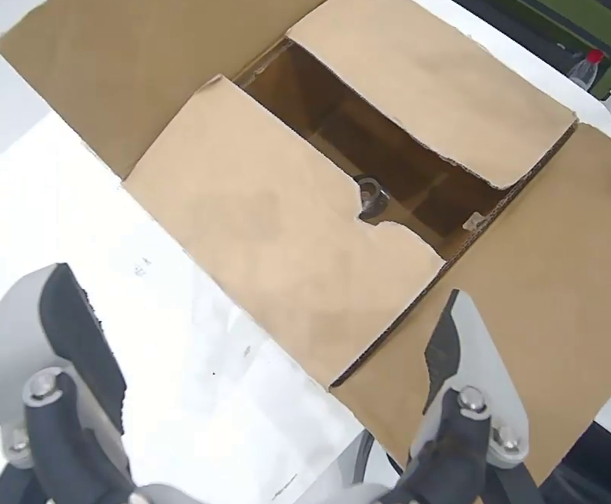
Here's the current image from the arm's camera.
> What's nearer the camera in this picture, point (168, 74) or point (101, 310)? Use a full sentence.
Checking point (168, 74) against point (101, 310), the one with less depth is point (168, 74).
> distance camera point (234, 353)
(Unit: cm) Use a full sentence.
In this image, the depth of point (234, 353) is roughly 40.9 centimeters.
> Which is closest to the camera between point (456, 66) and point (267, 375)? Use a full sentence.
Between point (267, 375) and point (456, 66), the nearer to the camera turns out to be point (456, 66).
> Checking: how far is point (195, 447) from my camera right now, in cm? Use a full sentence.
In camera coordinates, point (195, 447) has a depth of 37.6 centimeters.
> For the log: distance between point (234, 353) and point (456, 66), in cm? Use a full sentence.
Measured point to point, point (234, 353) and point (456, 66) are 35.1 centimeters apart.
> Tell me the distance from the viewpoint to point (535, 14). (Unit: cm) Use a full sentence.
Measured from the camera, point (535, 14) is 115.9 centimeters away.
